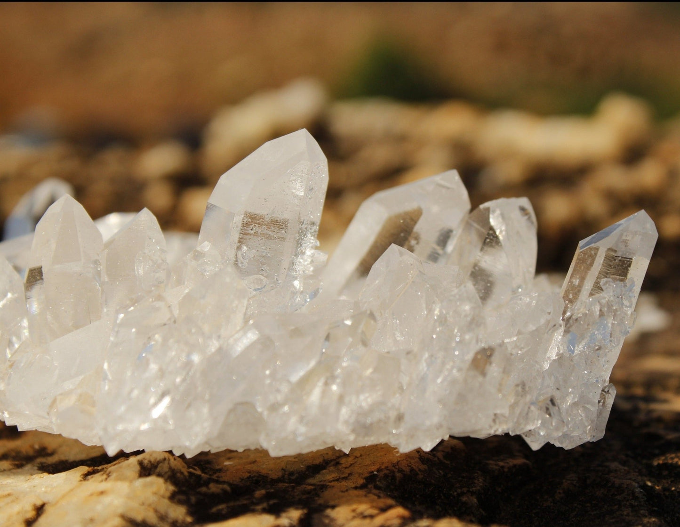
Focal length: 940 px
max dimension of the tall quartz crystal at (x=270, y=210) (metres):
0.025
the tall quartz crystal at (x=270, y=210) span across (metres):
0.018
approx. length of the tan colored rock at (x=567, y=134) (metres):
0.054
